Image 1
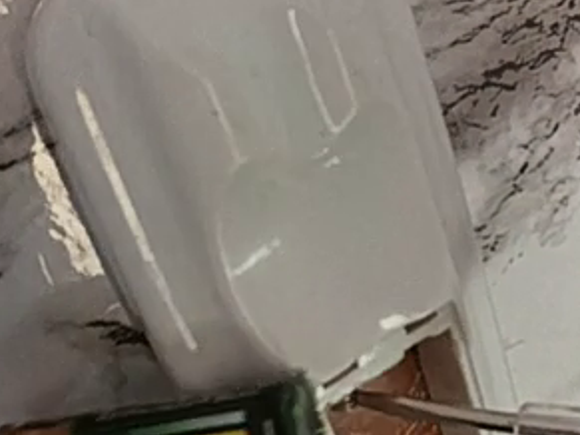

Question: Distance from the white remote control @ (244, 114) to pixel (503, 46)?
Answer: 62 mm.

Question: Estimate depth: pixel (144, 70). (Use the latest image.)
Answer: 68 mm.

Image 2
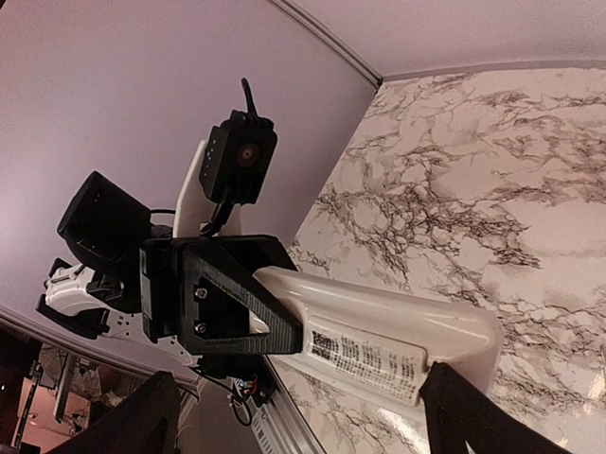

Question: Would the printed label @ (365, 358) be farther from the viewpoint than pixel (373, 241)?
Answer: No.

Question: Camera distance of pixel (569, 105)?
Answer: 328 mm.

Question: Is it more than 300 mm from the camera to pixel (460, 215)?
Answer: Yes.

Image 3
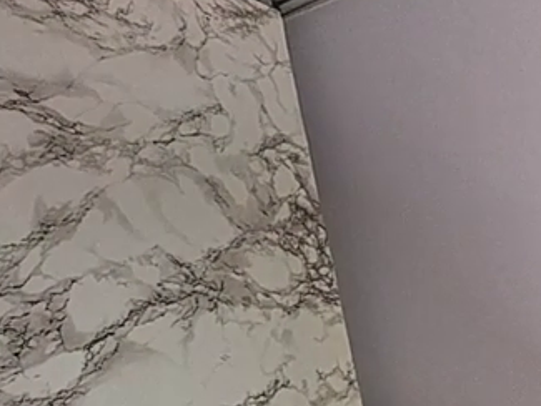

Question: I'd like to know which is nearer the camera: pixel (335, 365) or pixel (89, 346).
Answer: Pixel (89, 346).

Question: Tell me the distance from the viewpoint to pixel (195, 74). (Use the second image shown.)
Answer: 671 mm.

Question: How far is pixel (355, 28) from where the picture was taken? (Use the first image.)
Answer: 77 mm.

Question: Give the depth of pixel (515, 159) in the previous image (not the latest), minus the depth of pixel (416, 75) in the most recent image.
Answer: -348 mm.

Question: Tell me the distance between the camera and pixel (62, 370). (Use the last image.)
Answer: 382 mm.

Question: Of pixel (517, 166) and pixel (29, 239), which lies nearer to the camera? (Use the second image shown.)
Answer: Pixel (517, 166).

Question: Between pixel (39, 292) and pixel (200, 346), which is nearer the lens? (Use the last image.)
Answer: Pixel (39, 292).

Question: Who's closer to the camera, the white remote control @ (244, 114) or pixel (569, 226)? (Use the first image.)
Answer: The white remote control @ (244, 114).

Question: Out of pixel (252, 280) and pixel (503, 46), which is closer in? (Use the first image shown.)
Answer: Pixel (252, 280).

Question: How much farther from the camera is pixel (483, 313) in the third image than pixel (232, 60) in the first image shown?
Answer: 608 mm.

